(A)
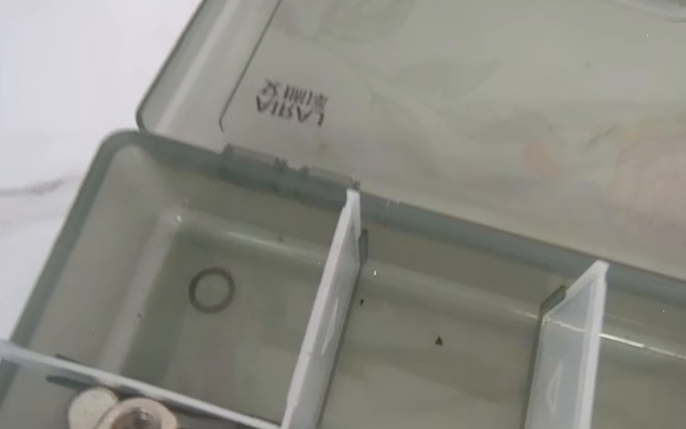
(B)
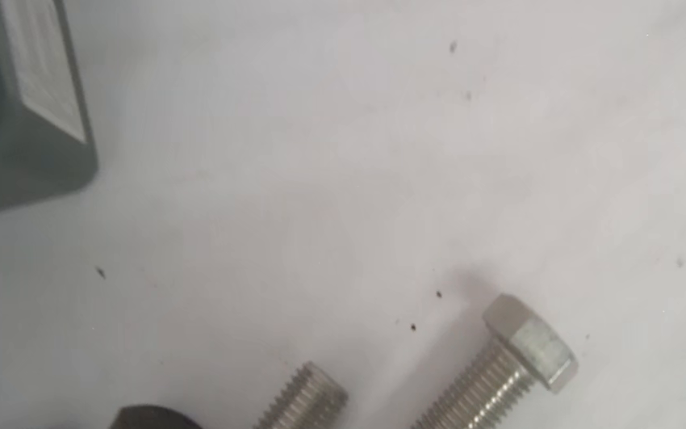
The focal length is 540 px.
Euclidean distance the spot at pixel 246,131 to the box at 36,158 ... 0.048 m
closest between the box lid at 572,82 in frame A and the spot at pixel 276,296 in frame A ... the spot at pixel 276,296 in frame A
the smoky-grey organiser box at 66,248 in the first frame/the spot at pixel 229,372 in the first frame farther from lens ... the spot at pixel 229,372 in the first frame
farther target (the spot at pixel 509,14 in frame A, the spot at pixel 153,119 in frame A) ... the spot at pixel 509,14 in frame A
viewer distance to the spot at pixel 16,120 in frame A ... 0.239 m
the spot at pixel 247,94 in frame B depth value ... 0.157 m
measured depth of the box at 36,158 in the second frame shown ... 0.125 m
